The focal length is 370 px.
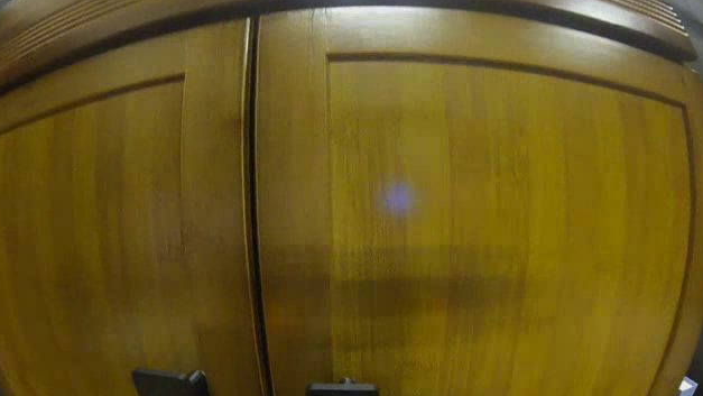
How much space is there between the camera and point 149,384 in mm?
130

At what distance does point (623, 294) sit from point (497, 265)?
0.277 ft

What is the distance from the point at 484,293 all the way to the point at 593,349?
0.084 meters

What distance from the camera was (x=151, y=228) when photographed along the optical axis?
159 mm

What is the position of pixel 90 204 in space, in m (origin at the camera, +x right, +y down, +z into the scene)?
(-0.144, -0.003, 0.161)

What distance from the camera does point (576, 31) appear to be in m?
0.149

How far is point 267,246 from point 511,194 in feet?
0.376

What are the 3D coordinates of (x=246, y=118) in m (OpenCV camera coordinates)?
(-0.048, -0.043, 0.158)

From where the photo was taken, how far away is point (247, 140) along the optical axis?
6.23 inches

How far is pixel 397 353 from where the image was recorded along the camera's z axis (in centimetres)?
15.6

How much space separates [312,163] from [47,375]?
10.39 inches

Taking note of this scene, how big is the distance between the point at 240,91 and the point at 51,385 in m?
0.274

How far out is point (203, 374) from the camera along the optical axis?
0.519 ft

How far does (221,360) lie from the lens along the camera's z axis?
0.518 ft

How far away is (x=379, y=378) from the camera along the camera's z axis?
156 mm

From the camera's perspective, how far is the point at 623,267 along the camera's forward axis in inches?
5.84

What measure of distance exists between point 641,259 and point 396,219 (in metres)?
0.142

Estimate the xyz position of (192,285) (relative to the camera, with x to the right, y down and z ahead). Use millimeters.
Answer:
(-79, 46, 159)
